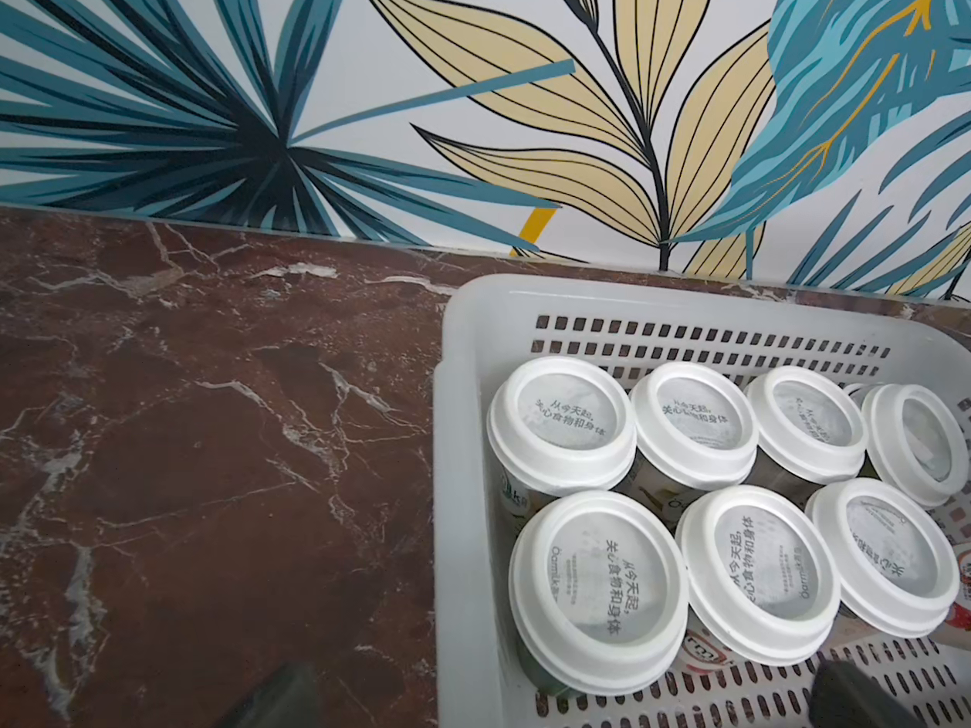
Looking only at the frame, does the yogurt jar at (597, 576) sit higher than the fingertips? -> yes
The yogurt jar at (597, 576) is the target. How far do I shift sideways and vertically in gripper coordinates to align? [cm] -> 1.4 to the right, 6.8 down
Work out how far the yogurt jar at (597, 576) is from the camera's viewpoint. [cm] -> 20.8
